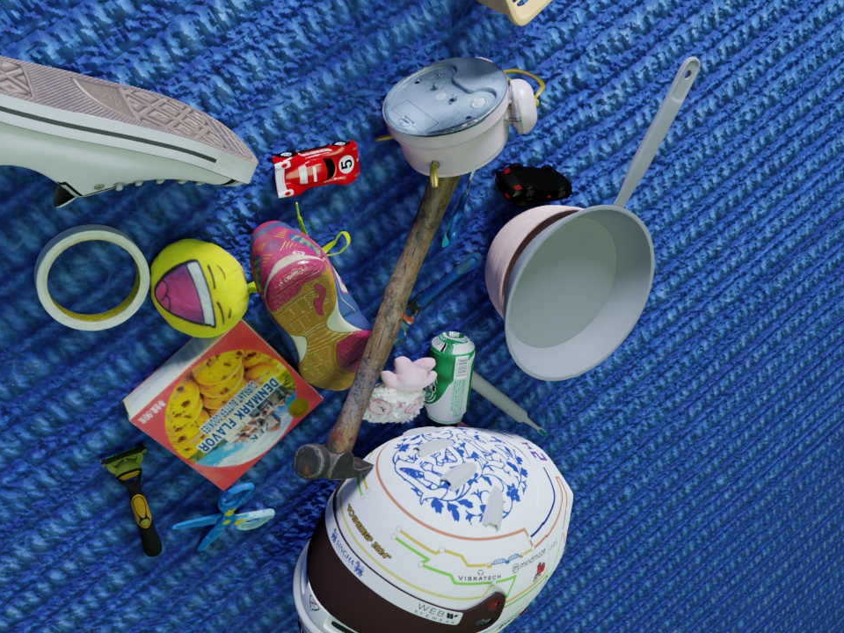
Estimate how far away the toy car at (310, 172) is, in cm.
75.8
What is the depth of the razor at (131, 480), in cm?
82.8
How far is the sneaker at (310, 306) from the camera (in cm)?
80.3
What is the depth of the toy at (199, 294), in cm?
73.2
